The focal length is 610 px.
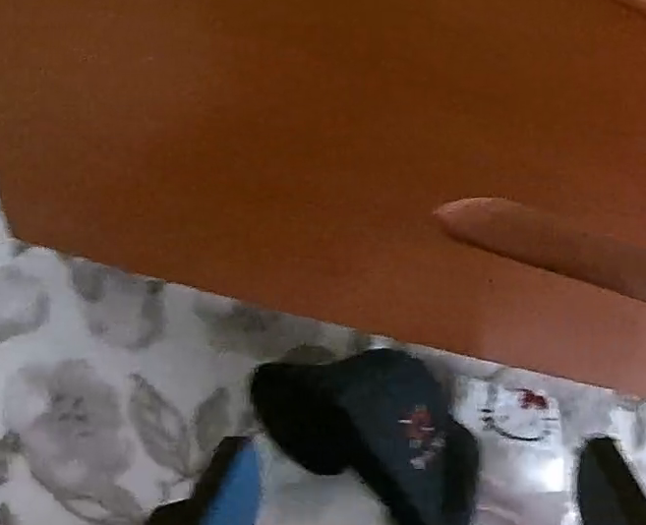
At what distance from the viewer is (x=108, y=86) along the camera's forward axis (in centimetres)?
13.5

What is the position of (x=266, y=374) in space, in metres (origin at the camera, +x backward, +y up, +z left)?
(-0.275, -0.051, 0.026)

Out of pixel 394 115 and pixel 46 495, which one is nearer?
pixel 394 115

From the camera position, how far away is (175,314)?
330mm

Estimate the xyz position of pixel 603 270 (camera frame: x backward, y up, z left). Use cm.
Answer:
(-16.5, -0.2, -8.2)

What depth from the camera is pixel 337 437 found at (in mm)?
264

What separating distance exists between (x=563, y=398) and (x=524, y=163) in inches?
10.61

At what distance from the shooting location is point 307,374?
0.887ft

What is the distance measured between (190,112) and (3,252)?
0.795 feet

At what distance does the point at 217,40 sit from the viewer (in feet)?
0.40

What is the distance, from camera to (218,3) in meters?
0.11

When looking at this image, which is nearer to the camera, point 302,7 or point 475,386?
point 302,7

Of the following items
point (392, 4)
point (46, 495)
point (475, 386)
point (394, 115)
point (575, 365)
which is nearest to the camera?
point (392, 4)

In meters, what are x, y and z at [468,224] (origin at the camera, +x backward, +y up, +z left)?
(-0.159, 0.010, -0.039)

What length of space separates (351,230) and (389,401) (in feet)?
0.43

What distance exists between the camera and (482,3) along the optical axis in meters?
0.10

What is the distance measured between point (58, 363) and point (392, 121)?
0.796 feet

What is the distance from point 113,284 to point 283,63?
9.39 inches

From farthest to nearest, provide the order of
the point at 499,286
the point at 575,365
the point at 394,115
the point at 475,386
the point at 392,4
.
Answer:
the point at 475,386 → the point at 575,365 → the point at 499,286 → the point at 394,115 → the point at 392,4

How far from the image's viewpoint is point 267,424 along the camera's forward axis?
276 millimetres

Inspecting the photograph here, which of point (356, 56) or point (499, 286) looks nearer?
point (356, 56)

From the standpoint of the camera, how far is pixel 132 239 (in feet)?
0.61

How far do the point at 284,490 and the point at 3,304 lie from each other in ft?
0.61
